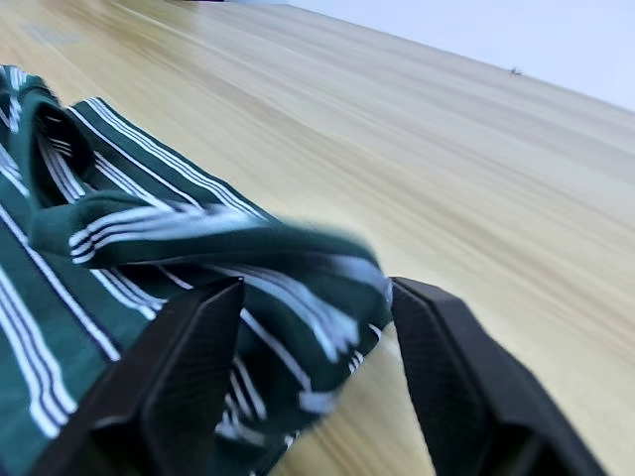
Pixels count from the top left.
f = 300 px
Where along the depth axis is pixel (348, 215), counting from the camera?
19.3 centimetres
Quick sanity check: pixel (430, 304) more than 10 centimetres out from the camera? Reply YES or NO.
NO
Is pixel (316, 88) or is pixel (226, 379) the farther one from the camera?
pixel (316, 88)
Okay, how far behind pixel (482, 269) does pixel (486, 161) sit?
10.4 centimetres
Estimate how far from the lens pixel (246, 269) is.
10.8 centimetres
